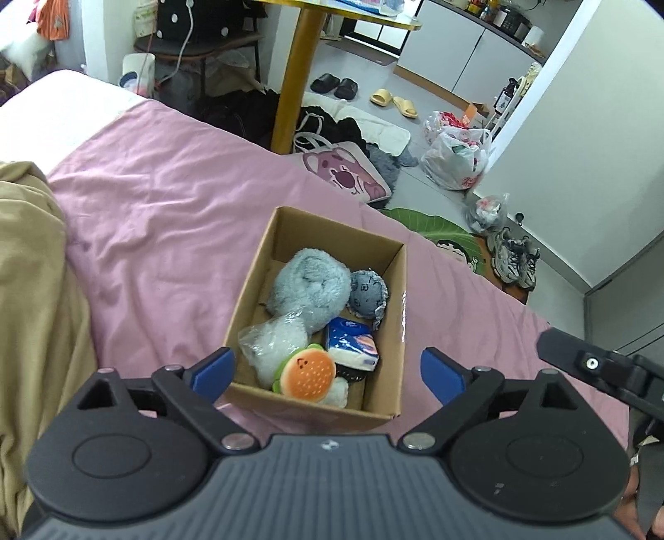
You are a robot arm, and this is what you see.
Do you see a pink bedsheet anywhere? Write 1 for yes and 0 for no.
1
